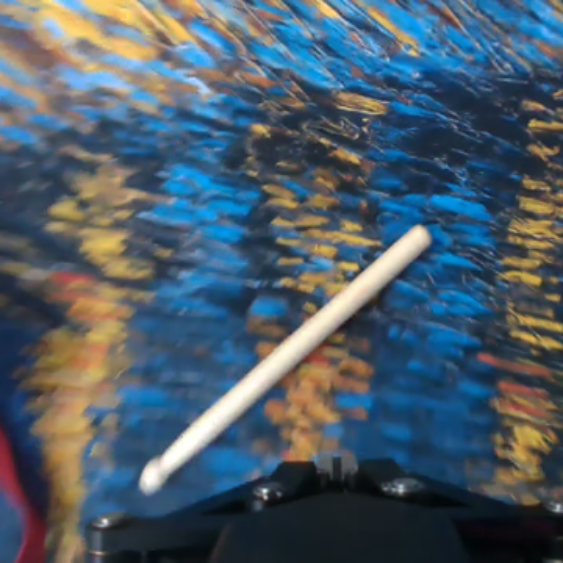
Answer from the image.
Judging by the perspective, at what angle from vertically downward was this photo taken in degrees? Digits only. 2
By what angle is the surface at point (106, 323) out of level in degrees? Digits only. 0
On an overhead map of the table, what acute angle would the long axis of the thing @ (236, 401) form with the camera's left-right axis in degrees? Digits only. 42
